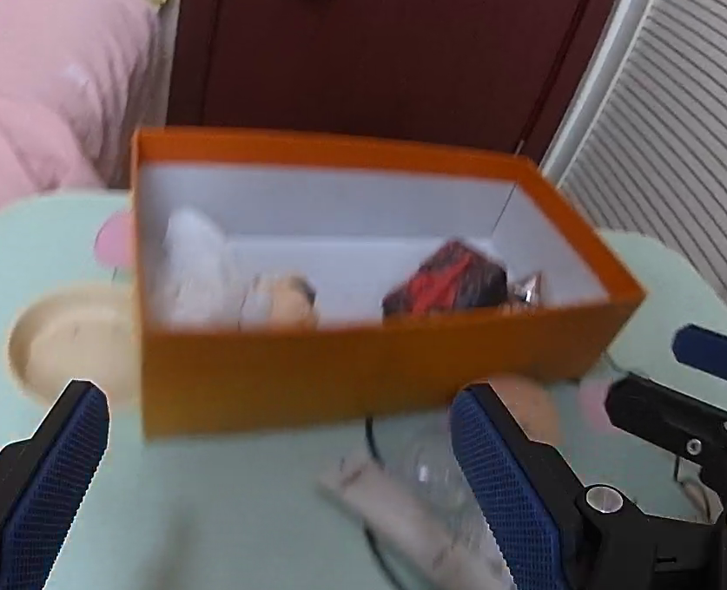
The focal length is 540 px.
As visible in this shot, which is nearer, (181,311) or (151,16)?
(181,311)

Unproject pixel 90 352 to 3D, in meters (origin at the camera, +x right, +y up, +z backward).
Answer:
(-0.125, -0.029, -0.224)

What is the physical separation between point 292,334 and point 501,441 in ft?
0.28

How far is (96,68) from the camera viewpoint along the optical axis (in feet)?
1.61

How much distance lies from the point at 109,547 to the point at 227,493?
48 millimetres

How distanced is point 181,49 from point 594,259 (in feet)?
2.72

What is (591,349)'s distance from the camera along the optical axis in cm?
26.2

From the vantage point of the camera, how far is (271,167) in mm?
264

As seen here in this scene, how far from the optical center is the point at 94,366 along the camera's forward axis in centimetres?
22.0

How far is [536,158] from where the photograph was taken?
1.11 m

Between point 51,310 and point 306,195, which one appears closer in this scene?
point 51,310

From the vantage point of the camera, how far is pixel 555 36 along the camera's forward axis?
0.92 metres

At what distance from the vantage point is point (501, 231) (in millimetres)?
352

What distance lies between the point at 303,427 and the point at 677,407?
0.14 meters

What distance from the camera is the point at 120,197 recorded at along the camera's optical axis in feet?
0.95

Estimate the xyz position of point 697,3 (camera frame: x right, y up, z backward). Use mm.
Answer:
(613, 478, -701)

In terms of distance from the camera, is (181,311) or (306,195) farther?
(306,195)
